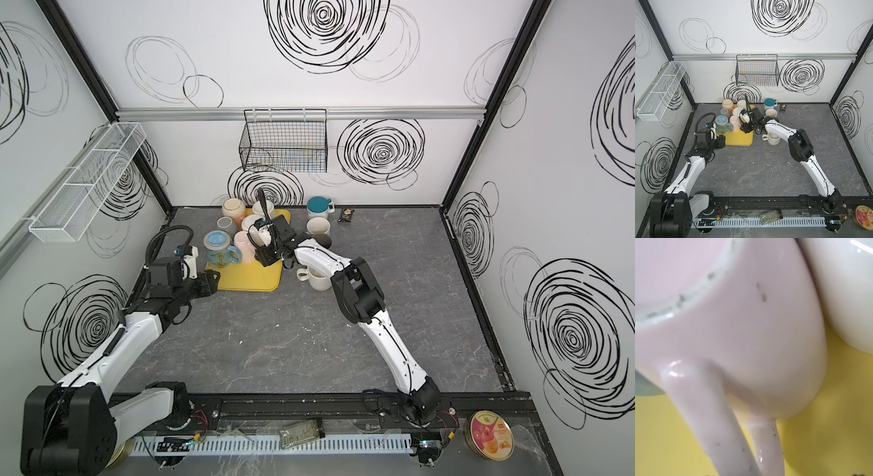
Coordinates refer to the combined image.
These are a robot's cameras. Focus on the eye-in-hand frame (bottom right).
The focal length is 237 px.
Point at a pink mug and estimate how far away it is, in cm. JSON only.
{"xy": [691, 289], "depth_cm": 5.4}
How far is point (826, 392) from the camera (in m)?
0.139
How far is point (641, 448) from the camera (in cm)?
15.3
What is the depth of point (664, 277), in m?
0.056
